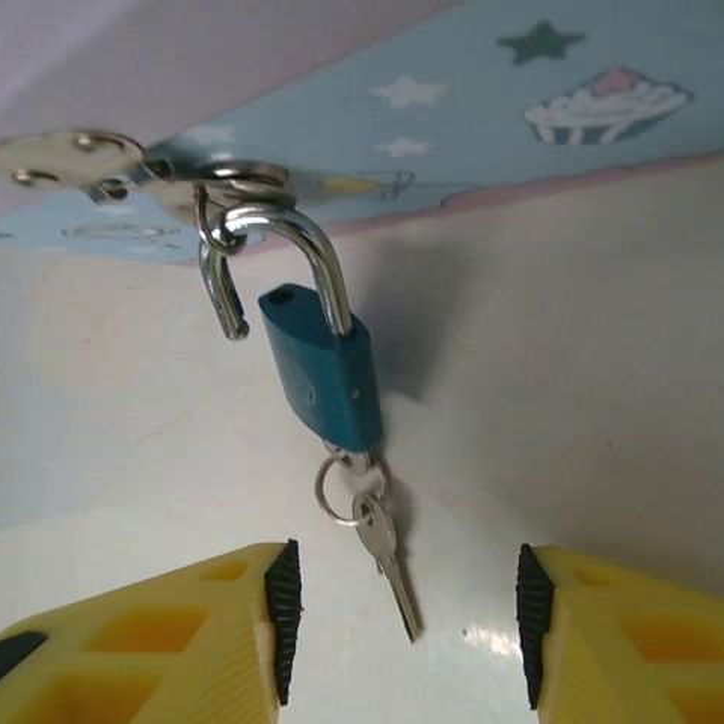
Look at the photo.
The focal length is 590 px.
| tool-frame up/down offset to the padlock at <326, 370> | 2.7 cm up |
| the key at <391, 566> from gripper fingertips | 2.4 cm |
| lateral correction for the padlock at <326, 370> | Left |
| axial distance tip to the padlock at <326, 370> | 1.9 cm |
